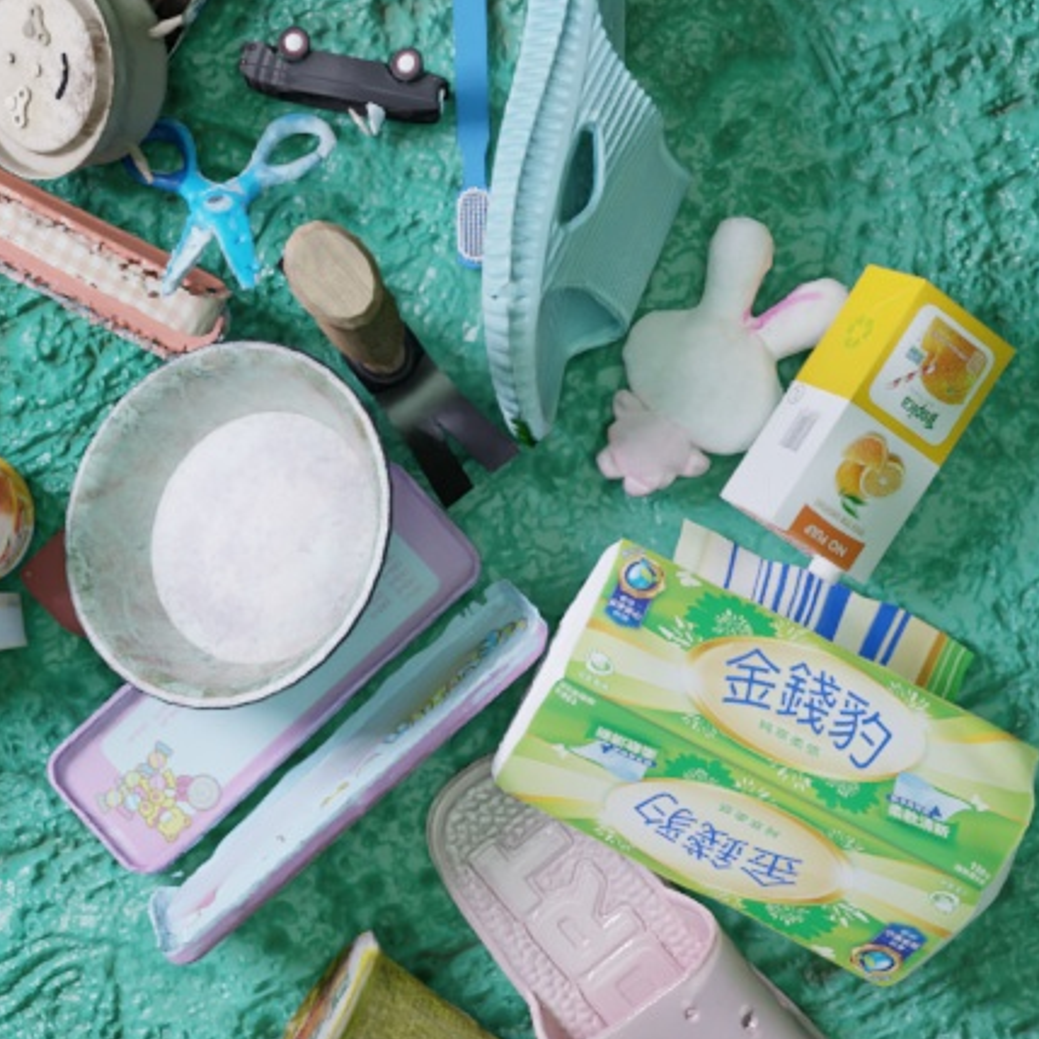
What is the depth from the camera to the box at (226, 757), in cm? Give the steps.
Edge pixels: (118, 858), (470, 545)
Physical span parallel to the image plane ≈ 20.4 cm
Span in pixels = √((470 - 118)² + (858 - 545)²) = 471 px
Focal length ≈ 2220 px
Distance = focal length × physical span / span in pixels = 2220 × 20.4 / 471 = 96.2 cm
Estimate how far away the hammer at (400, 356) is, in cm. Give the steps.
Edge pixels: (302, 223), (489, 470)
Physical span parallel to the image plane ≈ 11.7 cm
Span in pixels = √((489 - 302)² + (470 - 223)²) = 310 px
Distance = focal length × physical span / span in pixels = 2220 × 11.7 / 310 = 83.8 cm
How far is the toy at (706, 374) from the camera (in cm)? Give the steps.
Edge pixels: (774, 245), (601, 473)
Physical span parallel to the image plane ≈ 12.3 cm
Span in pixels = √((774 - 601)² + (473 - 245)²) = 286 px
Distance = focal length × physical span / span in pixels = 2220 × 12.3 / 286 = 95.5 cm
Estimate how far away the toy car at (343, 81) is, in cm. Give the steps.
Edge pixels: (240, 54), (446, 94)
Physical span parallel to the image plane ≈ 9.1 cm
Span in pixels = √((446 - 240)² + (94 - 54)²) = 210 px
Distance = focal length × physical span / span in pixels = 2220 × 9.1 / 210 = 96.2 cm
